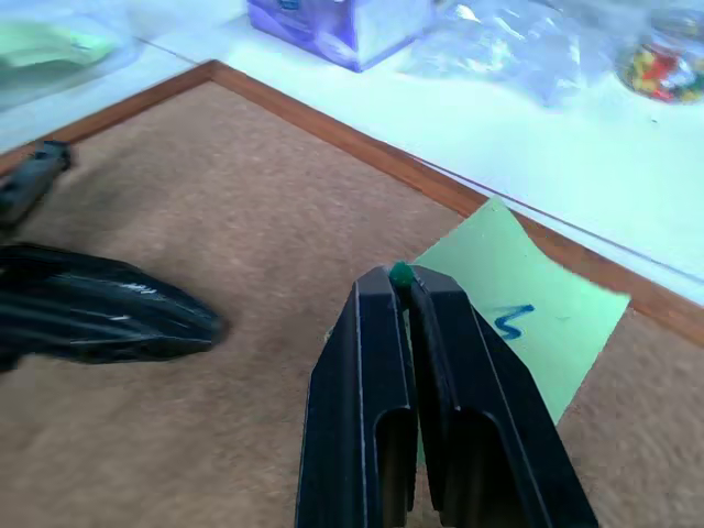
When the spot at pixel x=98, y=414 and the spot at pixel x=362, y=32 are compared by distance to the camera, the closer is the spot at pixel x=98, y=414.
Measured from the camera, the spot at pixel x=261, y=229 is 21 centimeters away.
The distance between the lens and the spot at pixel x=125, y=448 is 15 centimeters.
